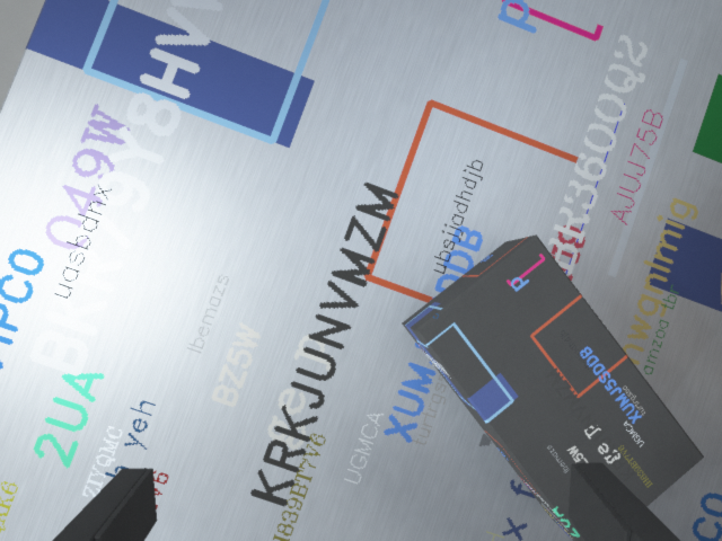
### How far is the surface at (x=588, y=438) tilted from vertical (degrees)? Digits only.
90

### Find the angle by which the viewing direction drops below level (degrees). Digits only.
86

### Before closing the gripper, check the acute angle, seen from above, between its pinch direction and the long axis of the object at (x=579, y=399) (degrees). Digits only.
53

